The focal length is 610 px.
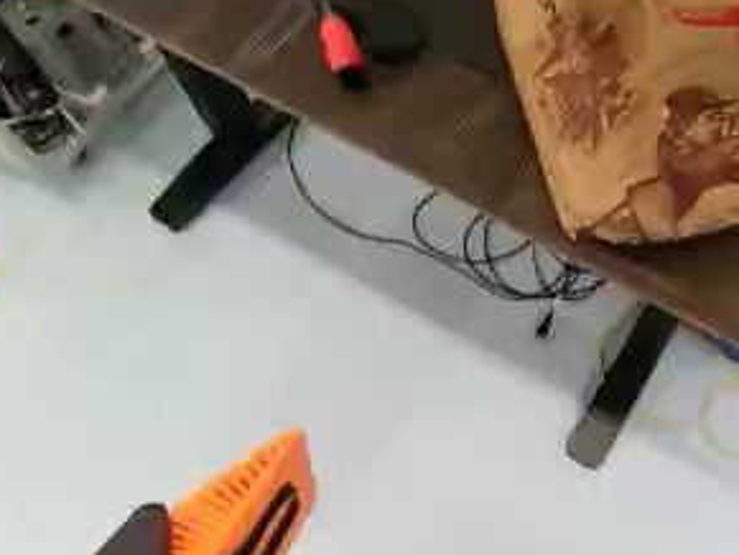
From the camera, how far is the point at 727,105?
0.282 m

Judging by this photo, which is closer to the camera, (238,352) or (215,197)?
(238,352)

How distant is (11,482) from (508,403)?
0.788m

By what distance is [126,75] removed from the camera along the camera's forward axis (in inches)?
54.46

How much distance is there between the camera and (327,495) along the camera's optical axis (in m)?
1.024

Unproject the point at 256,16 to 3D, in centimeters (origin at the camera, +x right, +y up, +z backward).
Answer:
(-8.9, 22.4, -59.5)

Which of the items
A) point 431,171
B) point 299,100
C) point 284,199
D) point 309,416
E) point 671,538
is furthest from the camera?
point 284,199

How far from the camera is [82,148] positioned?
141.7cm

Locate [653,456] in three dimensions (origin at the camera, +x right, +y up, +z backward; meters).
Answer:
(0.474, -0.309, -0.937)

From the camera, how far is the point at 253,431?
1097 mm

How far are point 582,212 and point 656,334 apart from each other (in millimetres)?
602

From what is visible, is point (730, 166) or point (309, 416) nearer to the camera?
point (730, 166)

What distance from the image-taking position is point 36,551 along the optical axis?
3.524 ft

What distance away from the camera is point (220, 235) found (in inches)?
50.78

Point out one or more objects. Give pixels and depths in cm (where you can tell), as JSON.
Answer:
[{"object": "bag", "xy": [663, 70]}, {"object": "red-handled screwdriver", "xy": [337, 52], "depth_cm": 53.1}]

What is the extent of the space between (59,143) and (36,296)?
10.93 inches

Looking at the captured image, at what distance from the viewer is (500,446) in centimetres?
100.0

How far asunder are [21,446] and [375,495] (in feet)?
1.868
